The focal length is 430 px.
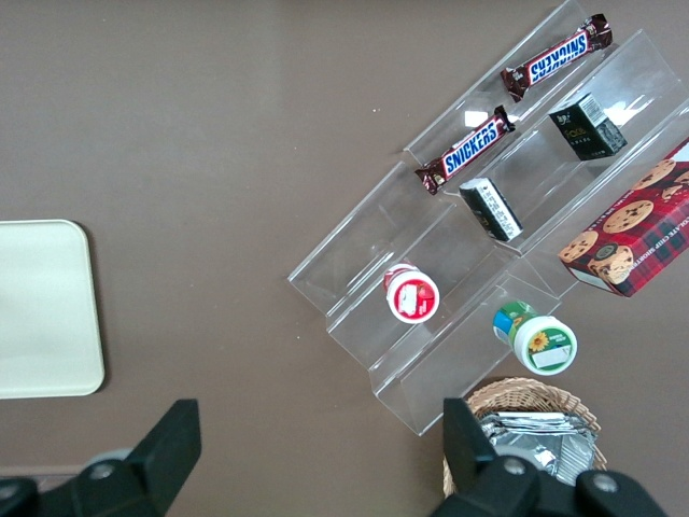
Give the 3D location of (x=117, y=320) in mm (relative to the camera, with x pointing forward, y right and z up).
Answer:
(608, -330, -92)

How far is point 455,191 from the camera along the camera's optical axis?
57.4 centimetres

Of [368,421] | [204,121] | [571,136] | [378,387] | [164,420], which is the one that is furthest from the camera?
[368,421]

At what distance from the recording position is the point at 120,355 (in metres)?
0.615

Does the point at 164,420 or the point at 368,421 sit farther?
the point at 368,421

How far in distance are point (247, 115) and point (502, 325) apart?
1.367 feet

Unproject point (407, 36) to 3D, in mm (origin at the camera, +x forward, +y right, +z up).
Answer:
(569, 75, 291)

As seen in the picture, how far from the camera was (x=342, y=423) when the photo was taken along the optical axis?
2.102ft

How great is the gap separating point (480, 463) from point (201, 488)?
0.666 m

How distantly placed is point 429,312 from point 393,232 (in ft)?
0.675

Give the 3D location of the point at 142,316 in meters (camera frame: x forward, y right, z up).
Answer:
(0.609, -0.296, -0.086)

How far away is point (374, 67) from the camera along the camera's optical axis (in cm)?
57.2

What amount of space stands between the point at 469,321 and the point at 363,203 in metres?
0.211

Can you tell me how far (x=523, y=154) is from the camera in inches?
23.08

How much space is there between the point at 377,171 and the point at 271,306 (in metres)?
0.242

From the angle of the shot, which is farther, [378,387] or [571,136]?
[378,387]

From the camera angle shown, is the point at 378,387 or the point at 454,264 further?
the point at 454,264

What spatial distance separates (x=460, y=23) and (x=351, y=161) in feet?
0.752

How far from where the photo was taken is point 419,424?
52.8 centimetres

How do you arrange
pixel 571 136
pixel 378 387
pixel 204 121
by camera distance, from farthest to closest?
1. pixel 204 121
2. pixel 378 387
3. pixel 571 136

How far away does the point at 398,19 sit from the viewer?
0.566 metres

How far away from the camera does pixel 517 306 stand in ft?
1.403

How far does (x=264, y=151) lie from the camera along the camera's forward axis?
1.912ft
